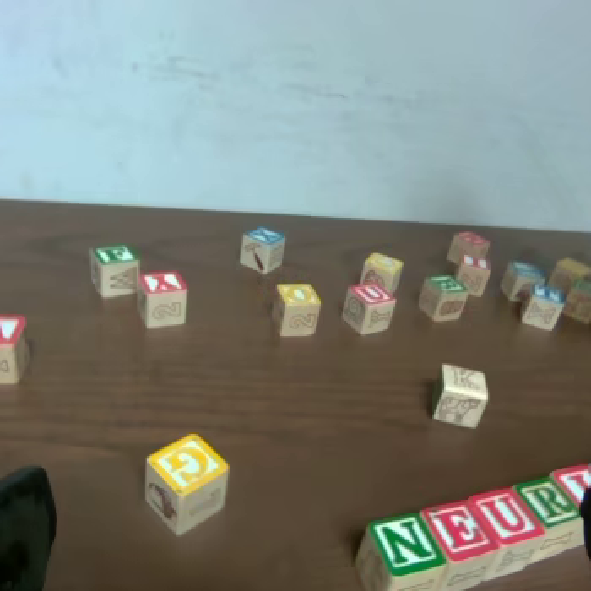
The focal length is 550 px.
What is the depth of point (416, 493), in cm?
31.9
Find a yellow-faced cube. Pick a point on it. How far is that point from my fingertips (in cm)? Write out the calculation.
Where the fingertips would meet: pixel (309, 499), depth ≈ 9.5 cm
Yellow-faced cube: pixel (184, 465), depth ≈ 26.9 cm
Ahead = object depth - fingertip depth = 26.9 - 9.5 = 17.4 cm
Right of the fingertips ≈ -6.3 cm
Down from the fingertips ≈ 4.5 cm
Total distance = √(ahead² + right² + down²) = √(17.4² + (-6.3)² + 4.5²) = 19.0 cm
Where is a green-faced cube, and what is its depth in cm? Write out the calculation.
Location: (399, 558)
Edge pixels: (358, 575), (439, 548)
Size in pixels = √((439 - 358)² + (575 - 548)²) = 85 px
True size ≈ 4.1 cm
Depth = focal length × true size / size in pixels = 550 × 4.1 / 85 = 26.5 cm
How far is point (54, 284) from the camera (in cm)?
43.6
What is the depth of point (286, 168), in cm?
61.5
